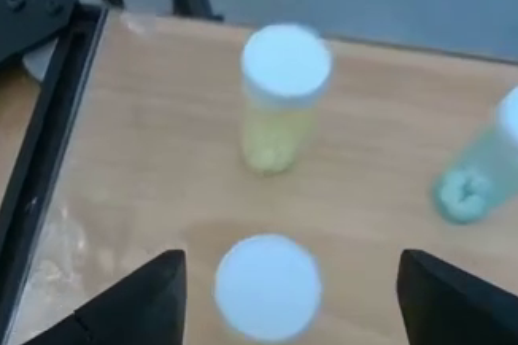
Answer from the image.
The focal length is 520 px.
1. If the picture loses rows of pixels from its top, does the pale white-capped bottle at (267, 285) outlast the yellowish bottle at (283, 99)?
Yes.
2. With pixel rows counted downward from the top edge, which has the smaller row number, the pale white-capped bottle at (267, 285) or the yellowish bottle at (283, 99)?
The yellowish bottle.
